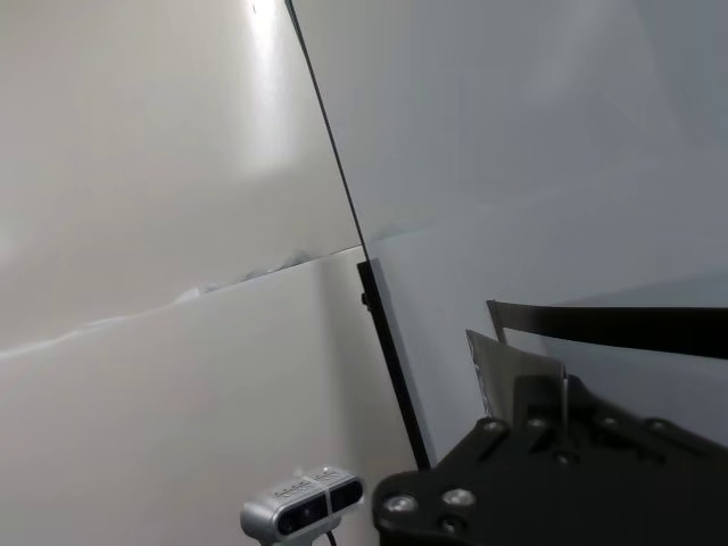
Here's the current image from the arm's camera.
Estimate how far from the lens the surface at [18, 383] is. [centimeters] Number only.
107.1
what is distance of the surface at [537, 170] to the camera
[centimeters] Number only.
31.2
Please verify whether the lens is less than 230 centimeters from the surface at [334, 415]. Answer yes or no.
Yes
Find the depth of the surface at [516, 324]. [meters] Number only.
0.392
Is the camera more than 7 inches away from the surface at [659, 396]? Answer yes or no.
Yes
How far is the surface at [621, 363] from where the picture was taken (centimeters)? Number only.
27.9
